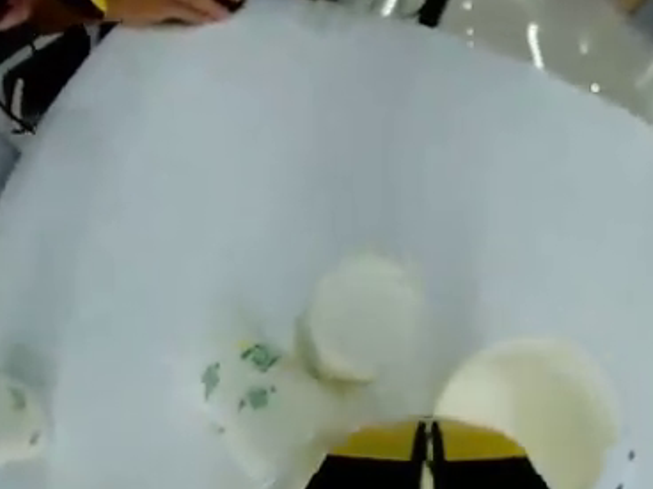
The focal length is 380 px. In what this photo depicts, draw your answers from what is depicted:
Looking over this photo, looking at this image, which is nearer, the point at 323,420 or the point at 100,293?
the point at 323,420

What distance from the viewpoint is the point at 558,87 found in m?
0.402

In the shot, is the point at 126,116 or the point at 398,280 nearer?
the point at 398,280

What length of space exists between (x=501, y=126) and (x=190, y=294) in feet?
1.077

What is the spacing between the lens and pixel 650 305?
275mm

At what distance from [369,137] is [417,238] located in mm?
102

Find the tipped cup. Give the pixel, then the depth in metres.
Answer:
(249,397), 0.166 metres

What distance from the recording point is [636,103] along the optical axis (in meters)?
1.943

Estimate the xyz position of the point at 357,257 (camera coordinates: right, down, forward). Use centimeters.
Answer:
(2.2, 0.9, 26.8)

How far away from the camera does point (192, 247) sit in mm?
259

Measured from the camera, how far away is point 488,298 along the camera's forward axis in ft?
0.865

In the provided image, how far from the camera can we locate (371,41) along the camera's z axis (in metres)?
0.381

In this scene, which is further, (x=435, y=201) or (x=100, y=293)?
(x=435, y=201)

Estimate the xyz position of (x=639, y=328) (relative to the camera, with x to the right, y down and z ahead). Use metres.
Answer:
(0.294, 0.083, 0.263)

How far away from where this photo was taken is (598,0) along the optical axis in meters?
2.729

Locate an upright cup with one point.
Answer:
(526,404)

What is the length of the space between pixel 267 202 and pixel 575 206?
292 mm

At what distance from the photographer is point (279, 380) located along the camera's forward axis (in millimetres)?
174

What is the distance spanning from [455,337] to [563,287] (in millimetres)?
117
